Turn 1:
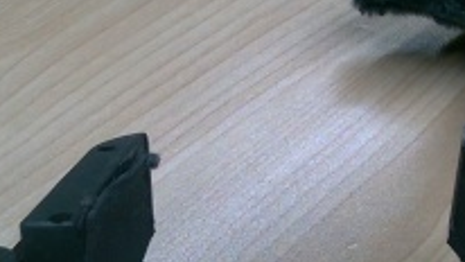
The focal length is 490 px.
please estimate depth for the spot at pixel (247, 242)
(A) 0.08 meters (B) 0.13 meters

B

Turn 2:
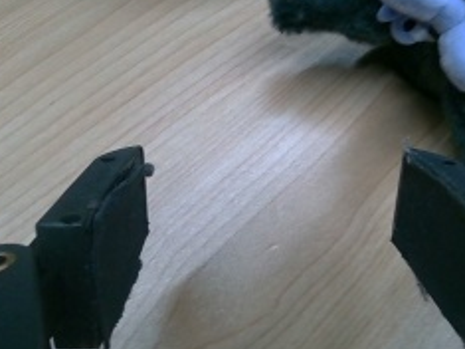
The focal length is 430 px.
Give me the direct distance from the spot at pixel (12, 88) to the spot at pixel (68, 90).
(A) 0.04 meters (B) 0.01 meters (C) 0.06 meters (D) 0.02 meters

D

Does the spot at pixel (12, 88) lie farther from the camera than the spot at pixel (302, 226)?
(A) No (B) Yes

B

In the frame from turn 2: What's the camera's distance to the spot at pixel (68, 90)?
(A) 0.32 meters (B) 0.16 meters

B

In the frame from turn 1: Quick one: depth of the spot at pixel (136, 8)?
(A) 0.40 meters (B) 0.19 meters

B

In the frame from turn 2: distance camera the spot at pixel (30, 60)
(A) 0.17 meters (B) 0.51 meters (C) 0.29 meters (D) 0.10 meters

A

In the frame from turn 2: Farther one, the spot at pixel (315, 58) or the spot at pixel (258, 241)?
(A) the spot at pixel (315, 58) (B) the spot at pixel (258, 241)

A

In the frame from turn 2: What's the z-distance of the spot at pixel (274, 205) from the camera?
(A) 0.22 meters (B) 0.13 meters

B

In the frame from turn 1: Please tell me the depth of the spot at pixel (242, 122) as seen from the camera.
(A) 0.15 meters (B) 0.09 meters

A

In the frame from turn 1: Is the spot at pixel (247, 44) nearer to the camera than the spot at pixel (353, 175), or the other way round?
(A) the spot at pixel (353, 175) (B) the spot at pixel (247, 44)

A

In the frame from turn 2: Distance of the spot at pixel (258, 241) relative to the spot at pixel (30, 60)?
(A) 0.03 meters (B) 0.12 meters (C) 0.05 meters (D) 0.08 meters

B

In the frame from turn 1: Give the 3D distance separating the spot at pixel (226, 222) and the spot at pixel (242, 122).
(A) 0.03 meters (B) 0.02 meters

A

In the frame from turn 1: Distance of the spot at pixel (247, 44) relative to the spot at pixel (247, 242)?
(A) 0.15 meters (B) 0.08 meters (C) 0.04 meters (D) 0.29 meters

B

